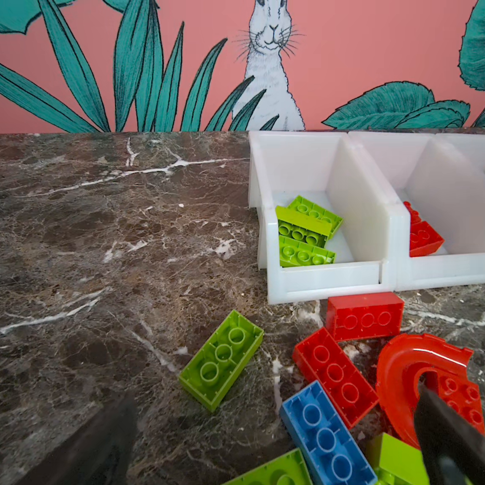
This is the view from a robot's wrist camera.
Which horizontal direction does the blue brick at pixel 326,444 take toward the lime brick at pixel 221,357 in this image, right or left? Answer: Left.
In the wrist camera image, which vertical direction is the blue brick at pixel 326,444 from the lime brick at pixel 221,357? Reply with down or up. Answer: Down.
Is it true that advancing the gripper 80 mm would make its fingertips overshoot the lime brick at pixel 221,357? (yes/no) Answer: No.
